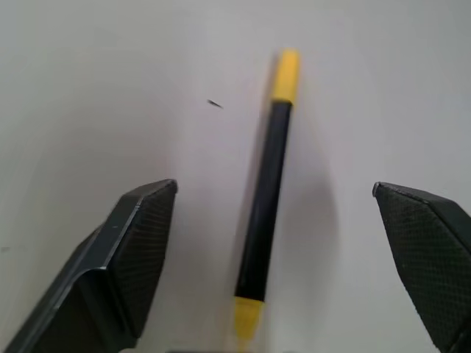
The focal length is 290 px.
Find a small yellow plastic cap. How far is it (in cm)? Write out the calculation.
Pixel: (287, 77)
Endpoints: (276, 74), (298, 77)
Size in the image = sqrt((298 - 276)^2 + (77 - 74)^2) = 22 px
Real size: about 1.0 cm
Depth = focal length * real size / size in the image = 290 * 1.0 / 22 = 13.2 cm
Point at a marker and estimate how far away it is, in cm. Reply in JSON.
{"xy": [251, 288], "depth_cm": 10.2}
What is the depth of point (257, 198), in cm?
11.4
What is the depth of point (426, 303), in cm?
7.2
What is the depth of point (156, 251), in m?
0.080
